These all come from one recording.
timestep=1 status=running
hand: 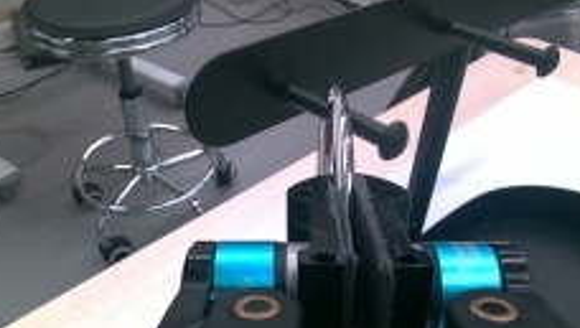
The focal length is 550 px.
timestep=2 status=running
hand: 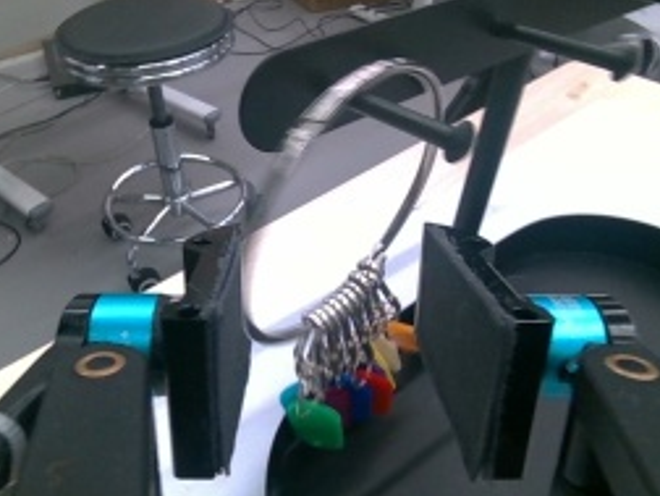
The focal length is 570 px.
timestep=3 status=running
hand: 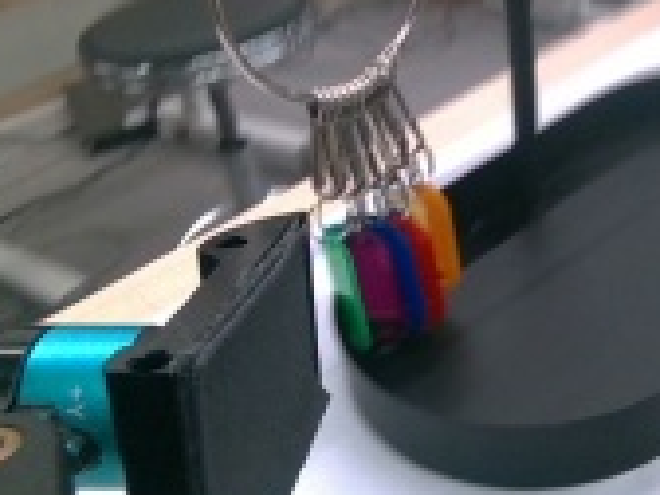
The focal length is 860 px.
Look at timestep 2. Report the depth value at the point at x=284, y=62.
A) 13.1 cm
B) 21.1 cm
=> A
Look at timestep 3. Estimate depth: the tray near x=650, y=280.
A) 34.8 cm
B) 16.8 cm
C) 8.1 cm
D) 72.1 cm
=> A
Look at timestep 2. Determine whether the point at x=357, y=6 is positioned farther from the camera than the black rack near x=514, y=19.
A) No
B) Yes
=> B
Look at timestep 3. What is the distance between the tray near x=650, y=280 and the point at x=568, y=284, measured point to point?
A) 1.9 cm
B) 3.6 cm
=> B
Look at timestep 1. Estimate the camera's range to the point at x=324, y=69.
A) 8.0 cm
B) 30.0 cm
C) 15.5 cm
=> C
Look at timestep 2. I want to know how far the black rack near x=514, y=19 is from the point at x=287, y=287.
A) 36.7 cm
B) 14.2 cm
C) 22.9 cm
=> C
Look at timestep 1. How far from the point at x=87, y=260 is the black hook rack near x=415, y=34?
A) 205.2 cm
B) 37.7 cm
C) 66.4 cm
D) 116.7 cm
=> D
